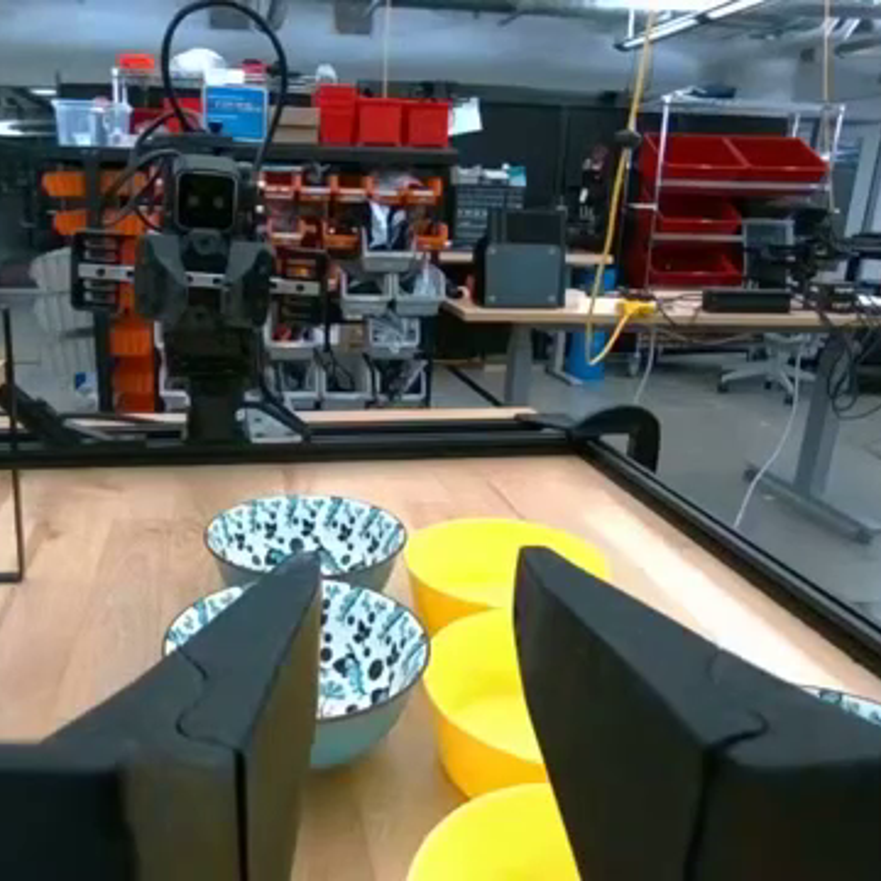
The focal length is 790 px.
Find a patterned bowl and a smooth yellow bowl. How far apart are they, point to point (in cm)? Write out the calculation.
Patterned bowl: at (272, 527), depth: about 51.8 cm
Smooth yellow bowl: at (502, 840), depth: about 29.8 cm
Gap in the image plane: about 14.2 cm
Depth gap = 51.8 - 29.8 = 22.0 cm
Straight-line distance = sqrt(gap in the image plane^2 + depth gap^2) = sqrt(14.2^2 + 22.0^2) = 26.2 cm
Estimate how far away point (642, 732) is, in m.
0.068
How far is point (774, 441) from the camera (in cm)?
354.6
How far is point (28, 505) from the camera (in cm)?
65.3
